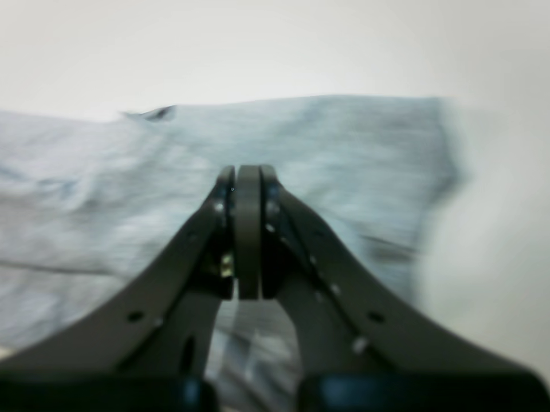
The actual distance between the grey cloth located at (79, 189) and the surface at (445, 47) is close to 27.6 centimetres.
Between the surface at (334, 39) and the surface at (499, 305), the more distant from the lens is the surface at (334, 39).
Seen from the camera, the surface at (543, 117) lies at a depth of 20.8 centimetres.
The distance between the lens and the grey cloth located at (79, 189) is 21.8 centimetres.
